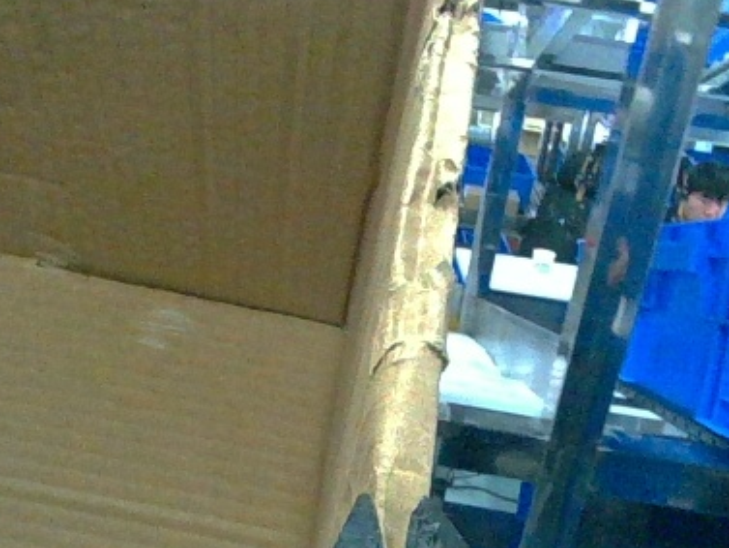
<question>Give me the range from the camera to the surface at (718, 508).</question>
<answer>567 millimeters</answer>
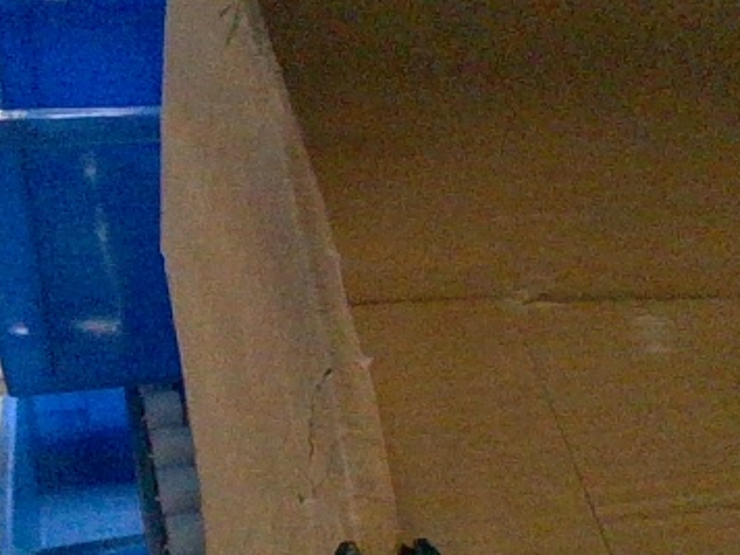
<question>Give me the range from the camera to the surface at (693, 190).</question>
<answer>371 millimeters</answer>
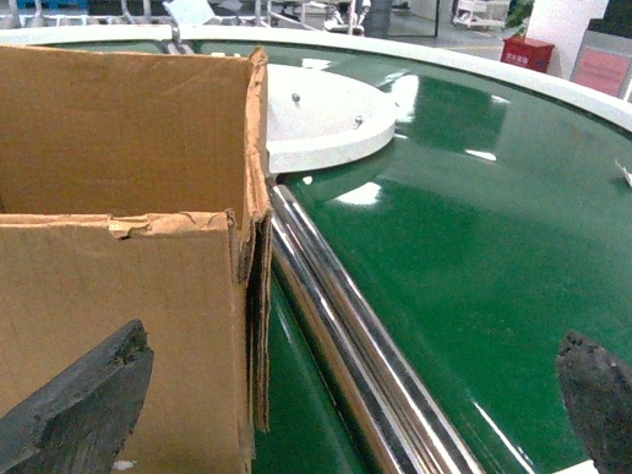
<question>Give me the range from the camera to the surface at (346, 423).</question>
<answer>367 millimeters</answer>
